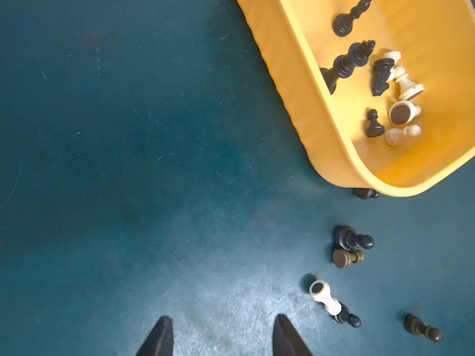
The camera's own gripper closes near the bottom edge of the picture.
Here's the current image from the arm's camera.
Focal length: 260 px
> Is 20 cm more than the distance from the fingertips to the brown pawn @ [415, 326]? Yes or no?
No
> What left-right and up-down translation of the end effector aligns it with the black pawn @ [342, 25], leaving depth alone?
Jog 11 cm to the right and 11 cm up.
> Compute the left/right, up/down and forward/back components of the move to the yellow storage box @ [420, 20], in the hand frame.
The fingertips need to go 18 cm to the right, 11 cm up and 21 cm forward.
